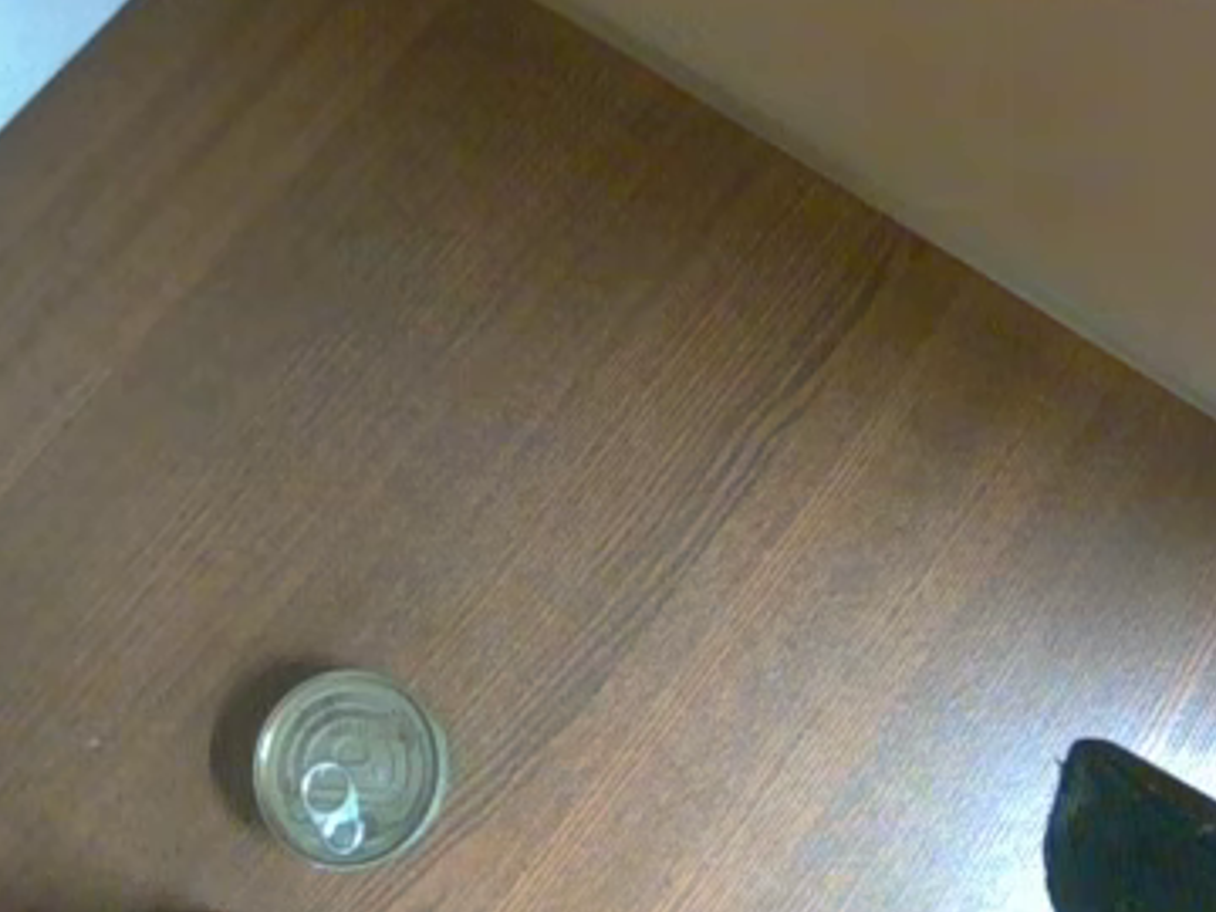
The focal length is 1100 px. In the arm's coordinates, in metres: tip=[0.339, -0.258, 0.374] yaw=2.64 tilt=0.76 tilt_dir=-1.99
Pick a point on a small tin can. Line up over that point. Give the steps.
Small tin can: pixel (352, 771)
Spot straight below the gripper: (564, 778)
Gap right in the picture ≈ -0.083 m
Gap up in the picture ≈ 0.002 m
Picture right, in the arm's axes = (cos(yaw), sin(yaw)) = (cos(2.64), sin(2.64)) = (-0.877, 0.481)
Picture up, in the arm's axes = (-sin(yaw), cos(yaw)) = (-0.481, -0.877)
Move = gap right × picture right + gap up × picture up = -0.083 × (-0.877, 0.481) + 0.002 × (-0.481, -0.877) = (0.072, -0.042) m
New position = tip + move = (0.339, -0.258) + (0.072, -0.042) = (0.411, -0.300) m
Length of the move = √(0.072² + (-0.042)²) = 0.083 m
Lined up before moving (within 0.02 m)? 0.083 ≥ 0.02, so no
